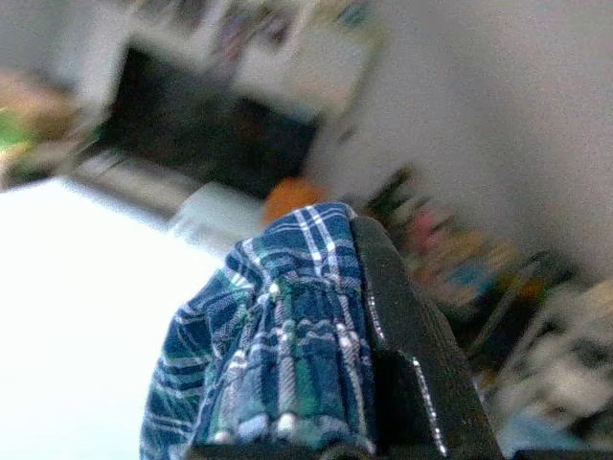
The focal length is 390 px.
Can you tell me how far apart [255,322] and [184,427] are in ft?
0.18

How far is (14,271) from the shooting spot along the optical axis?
533mm

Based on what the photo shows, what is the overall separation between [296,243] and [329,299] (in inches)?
0.71

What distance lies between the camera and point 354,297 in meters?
0.07

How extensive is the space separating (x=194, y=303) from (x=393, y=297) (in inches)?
2.15

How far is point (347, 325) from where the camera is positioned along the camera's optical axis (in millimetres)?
64

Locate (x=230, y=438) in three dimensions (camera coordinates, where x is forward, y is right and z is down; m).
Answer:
(0.063, -0.013, 0.034)

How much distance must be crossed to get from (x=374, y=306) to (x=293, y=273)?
0.02 metres

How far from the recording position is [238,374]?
2.54 inches

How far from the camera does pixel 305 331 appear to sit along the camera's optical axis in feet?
0.21

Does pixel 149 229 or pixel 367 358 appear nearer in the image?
pixel 367 358

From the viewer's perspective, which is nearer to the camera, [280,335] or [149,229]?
[280,335]

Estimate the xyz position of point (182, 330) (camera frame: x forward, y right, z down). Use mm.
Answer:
(100, -32, 27)

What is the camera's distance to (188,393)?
10.1 centimetres

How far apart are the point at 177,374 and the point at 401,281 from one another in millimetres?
66

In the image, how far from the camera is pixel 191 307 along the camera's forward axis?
99mm

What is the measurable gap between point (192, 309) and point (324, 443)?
2.02 inches

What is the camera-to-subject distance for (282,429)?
0.199 feet

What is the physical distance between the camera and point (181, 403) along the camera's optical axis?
0.10 metres

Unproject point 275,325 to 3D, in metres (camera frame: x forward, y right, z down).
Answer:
(0.065, -0.005, 0.016)
